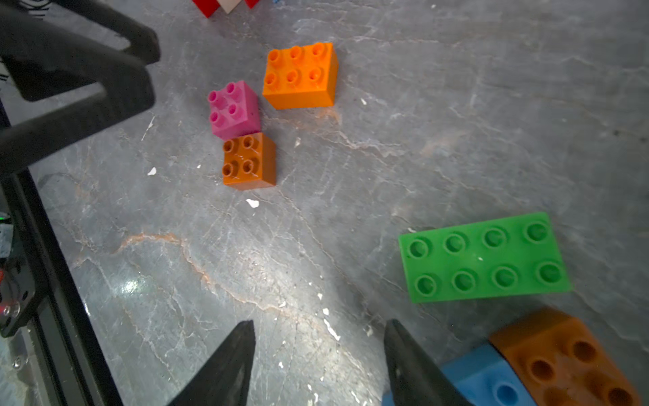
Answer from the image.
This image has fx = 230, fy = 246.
The direction the green eight-stud brick at pixel <484, 258> must move sideways to be horizontally centred in the image is left.
The way the light blue brick at pixel <487, 380> must go, vertically in the frame, to land at the green eight-stud brick at pixel <484, 258> is up.
Sideways direction for the light blue brick at pixel <487, 380> to reach alignment with the gripper, in image terms: left.
